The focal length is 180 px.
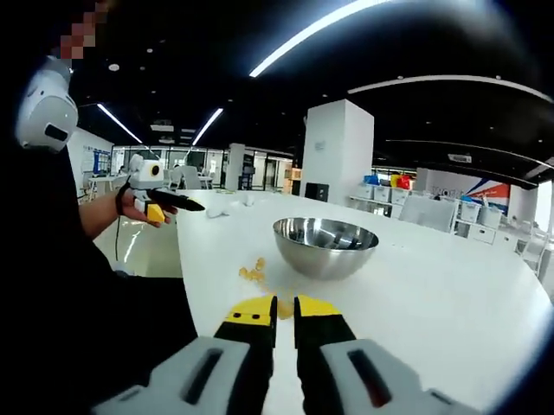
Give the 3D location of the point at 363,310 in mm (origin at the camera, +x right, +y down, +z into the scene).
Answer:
(118, 156, 227)

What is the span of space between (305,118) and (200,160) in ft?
14.018

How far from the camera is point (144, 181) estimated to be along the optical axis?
31.2 cm

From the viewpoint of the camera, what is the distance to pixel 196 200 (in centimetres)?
107.3

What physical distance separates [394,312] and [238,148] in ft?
21.653

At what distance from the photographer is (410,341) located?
0.147 meters

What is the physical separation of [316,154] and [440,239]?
10.173 ft

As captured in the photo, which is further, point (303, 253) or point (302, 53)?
point (302, 53)

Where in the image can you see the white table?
(432, 303)

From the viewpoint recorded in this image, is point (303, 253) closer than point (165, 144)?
Yes

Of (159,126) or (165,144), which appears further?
(165,144)

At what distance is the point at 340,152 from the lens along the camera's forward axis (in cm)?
301.7

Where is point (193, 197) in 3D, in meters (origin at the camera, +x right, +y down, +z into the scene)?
(-0.656, -0.076, 1.173)

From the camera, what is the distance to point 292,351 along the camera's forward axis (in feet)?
0.511

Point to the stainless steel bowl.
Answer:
[325,245]

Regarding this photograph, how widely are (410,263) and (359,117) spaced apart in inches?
138.92

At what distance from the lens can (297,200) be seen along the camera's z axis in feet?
5.035

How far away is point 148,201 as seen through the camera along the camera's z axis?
0.923 feet

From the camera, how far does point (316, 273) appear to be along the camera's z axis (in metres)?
0.277
